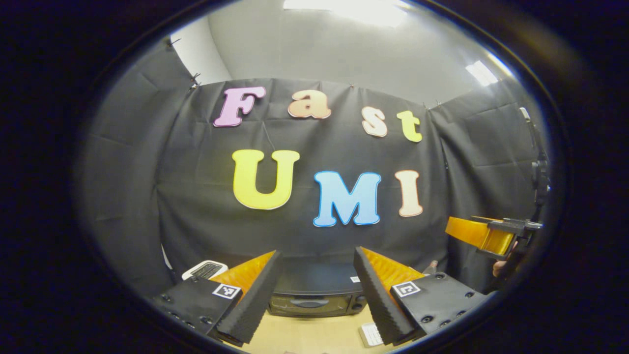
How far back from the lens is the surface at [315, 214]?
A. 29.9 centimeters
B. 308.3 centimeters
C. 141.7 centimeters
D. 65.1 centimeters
D.

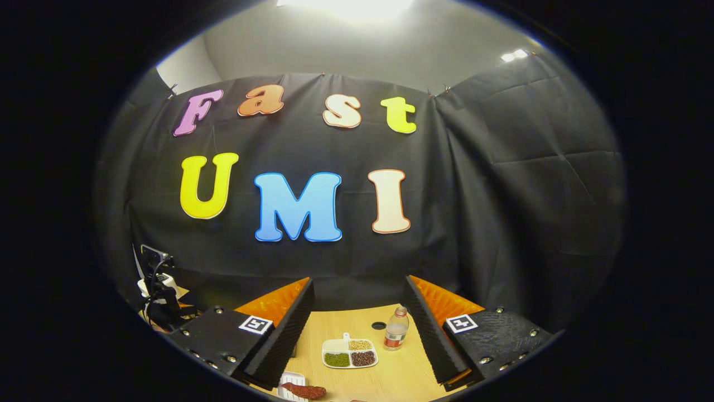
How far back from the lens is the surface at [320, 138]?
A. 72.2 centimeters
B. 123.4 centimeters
A.

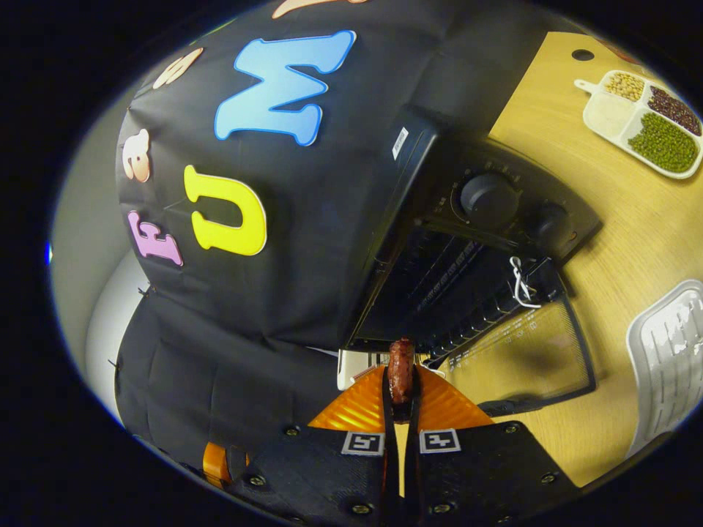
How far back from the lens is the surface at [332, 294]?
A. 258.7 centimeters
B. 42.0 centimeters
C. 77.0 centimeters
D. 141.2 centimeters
C.

